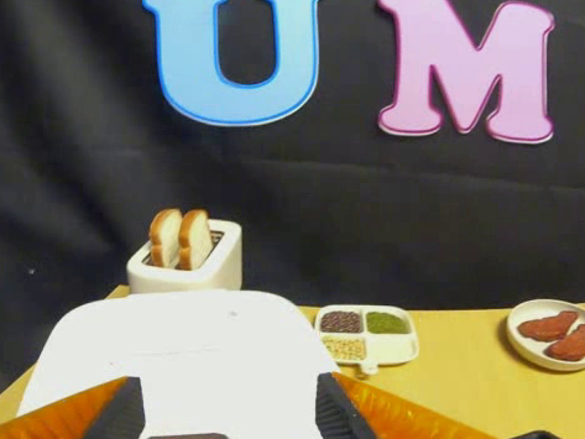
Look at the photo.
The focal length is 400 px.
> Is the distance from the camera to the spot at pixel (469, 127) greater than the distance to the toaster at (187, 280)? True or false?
true
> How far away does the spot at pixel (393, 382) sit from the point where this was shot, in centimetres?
Its depth is about 48.9 centimetres.
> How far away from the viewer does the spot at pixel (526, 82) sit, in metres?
About 0.605 metres from the camera.
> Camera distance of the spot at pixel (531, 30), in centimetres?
It's roughly 56.9 centimetres from the lens.
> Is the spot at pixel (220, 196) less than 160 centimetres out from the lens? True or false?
true
